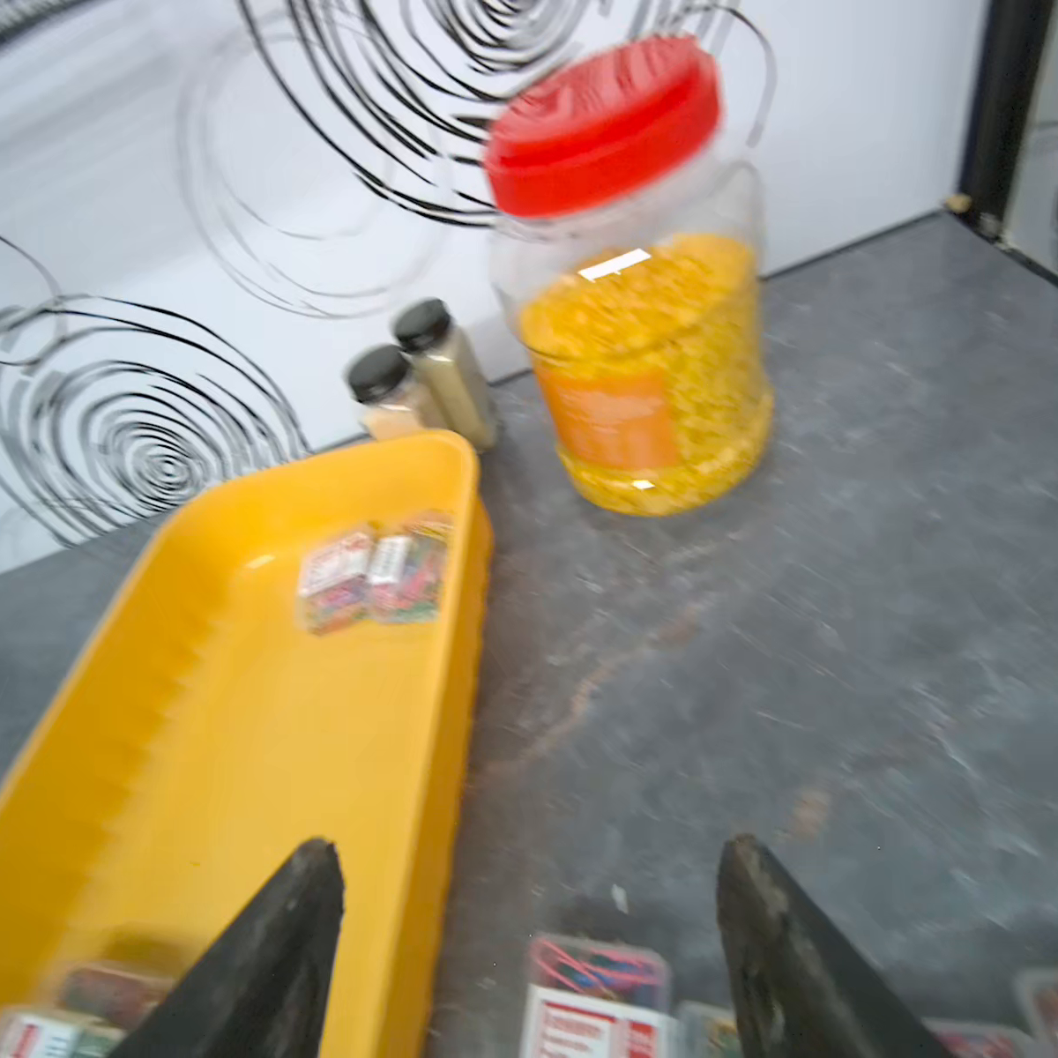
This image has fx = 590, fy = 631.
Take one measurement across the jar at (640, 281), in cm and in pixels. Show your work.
Physical size ≈ 12.6 cm
Opposite edges: (514, 330), (760, 237)
Apparent size = √((760 - 514)² + (330 - 237)²) = 263 px
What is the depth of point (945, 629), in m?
0.269
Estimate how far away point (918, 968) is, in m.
0.204
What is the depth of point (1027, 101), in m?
0.421
